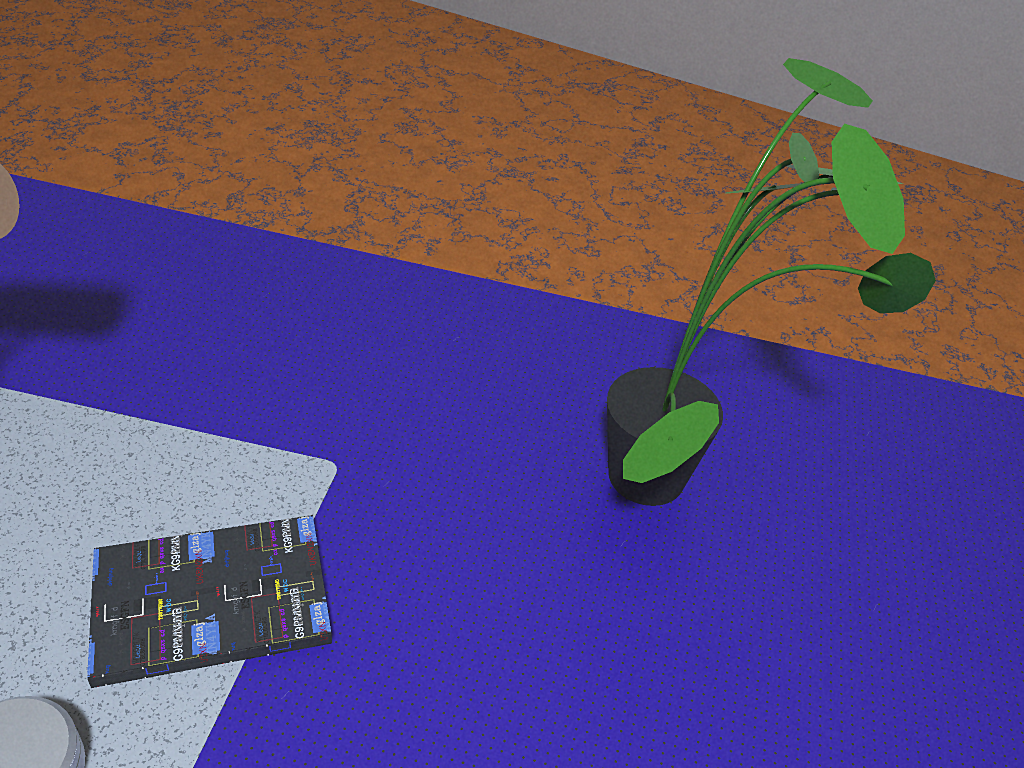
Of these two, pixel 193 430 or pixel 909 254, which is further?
pixel 193 430

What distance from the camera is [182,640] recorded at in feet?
2.337

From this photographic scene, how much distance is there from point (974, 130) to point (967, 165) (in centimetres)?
12.2

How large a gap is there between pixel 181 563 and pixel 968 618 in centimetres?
65.3

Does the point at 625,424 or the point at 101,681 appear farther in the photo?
the point at 625,424

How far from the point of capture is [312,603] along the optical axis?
74.6cm

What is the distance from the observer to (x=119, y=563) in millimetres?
758

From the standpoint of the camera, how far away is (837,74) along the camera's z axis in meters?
0.757

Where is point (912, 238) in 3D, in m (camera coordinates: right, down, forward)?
(1.194, -0.434, 2.848)

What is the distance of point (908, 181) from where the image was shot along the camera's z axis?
10.194ft

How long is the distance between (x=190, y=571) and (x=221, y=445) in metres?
0.152

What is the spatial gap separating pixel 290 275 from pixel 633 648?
577mm

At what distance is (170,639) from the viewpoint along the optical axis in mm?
712

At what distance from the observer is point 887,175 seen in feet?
2.010

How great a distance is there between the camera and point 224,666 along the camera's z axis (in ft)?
2.343

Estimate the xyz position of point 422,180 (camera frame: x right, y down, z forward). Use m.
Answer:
(-0.267, -0.608, 2.854)

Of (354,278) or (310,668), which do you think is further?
(354,278)

